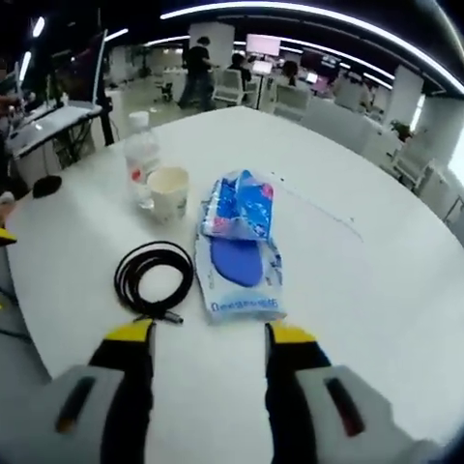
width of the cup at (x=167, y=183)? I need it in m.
~0.055 m.
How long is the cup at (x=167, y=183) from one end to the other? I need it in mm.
~93 mm.
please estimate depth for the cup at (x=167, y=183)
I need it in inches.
~12.6 in.
